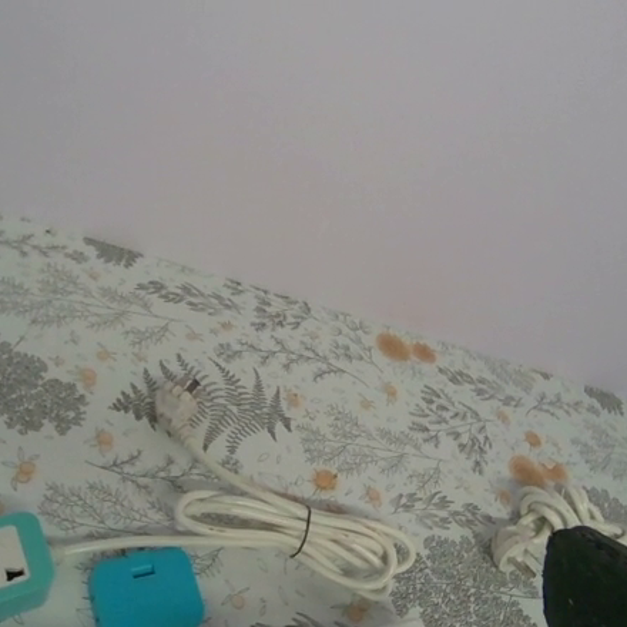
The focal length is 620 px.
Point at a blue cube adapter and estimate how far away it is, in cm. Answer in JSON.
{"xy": [146, 599], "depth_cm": 37.4}
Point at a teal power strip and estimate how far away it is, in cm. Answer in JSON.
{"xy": [17, 592], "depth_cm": 33.8}
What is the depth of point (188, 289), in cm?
60.3
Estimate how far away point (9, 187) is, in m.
0.564
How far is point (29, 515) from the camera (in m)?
0.368
